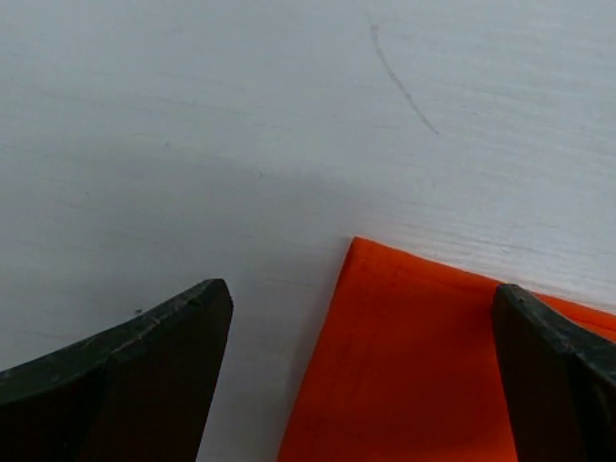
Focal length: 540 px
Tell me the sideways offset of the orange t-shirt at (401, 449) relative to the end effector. Roughly 0.5 in right.
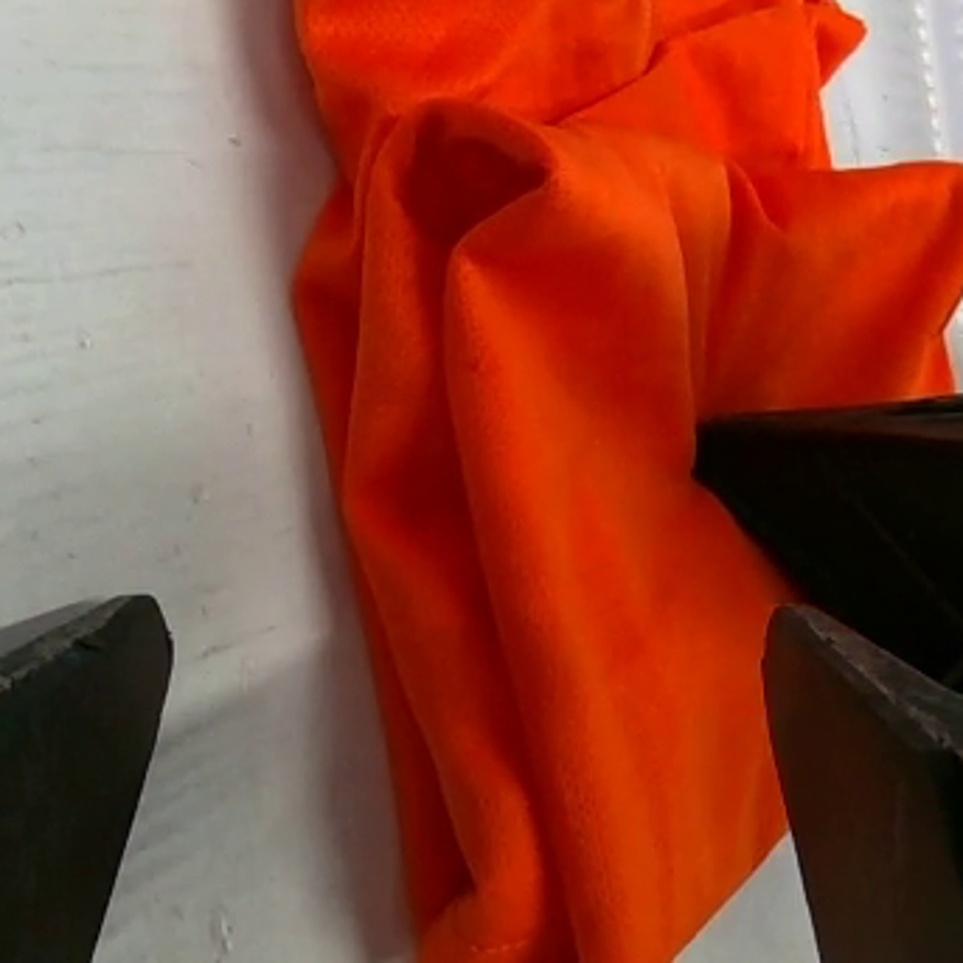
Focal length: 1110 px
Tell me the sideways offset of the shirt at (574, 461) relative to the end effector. Roughly 0.7 in right.
